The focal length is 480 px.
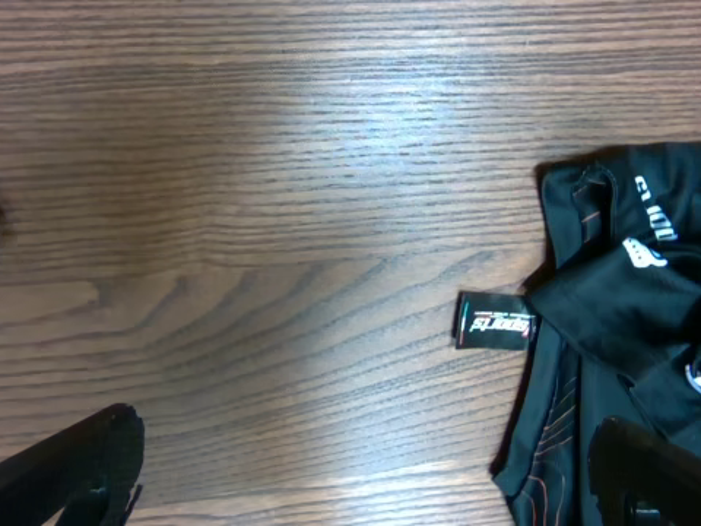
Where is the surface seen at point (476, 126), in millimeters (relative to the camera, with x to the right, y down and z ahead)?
(59, -64, 219)

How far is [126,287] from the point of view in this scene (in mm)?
219

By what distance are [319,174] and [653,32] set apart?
0.172 m

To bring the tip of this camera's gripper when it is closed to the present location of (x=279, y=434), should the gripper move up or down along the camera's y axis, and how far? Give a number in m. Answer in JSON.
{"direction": "down", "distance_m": 0.055}

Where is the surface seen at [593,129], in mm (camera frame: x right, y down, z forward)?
(119, -65, 226)

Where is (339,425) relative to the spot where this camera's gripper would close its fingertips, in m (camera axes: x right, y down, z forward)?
(-0.008, 0.051, 0.154)

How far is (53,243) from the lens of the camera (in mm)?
211

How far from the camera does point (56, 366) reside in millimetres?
224

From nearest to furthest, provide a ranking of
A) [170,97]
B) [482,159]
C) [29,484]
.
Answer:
[29,484]
[170,97]
[482,159]

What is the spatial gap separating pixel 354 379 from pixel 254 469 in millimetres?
72

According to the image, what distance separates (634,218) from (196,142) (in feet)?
0.683

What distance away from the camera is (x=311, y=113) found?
0.689ft

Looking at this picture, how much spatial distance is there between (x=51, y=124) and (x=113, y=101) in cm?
2.7

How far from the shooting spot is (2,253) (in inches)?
8.27

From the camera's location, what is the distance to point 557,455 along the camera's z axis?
262 millimetres

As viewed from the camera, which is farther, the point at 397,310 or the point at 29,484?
the point at 397,310

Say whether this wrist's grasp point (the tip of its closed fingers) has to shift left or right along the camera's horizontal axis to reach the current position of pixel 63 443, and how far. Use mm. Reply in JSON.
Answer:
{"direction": "left", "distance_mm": 48}

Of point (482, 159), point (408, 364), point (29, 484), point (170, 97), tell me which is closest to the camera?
point (29, 484)

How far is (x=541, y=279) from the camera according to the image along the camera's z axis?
0.241m

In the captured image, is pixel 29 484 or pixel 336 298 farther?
pixel 336 298

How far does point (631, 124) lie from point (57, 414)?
1.023 feet

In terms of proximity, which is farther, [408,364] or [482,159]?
[408,364]

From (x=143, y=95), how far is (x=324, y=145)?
3.07 inches

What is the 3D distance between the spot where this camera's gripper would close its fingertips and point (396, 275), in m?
0.142

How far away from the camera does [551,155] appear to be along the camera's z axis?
0.226m

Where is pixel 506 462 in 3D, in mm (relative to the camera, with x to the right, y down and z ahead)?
(88, 113, 263)

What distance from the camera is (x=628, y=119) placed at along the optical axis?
8.91 inches
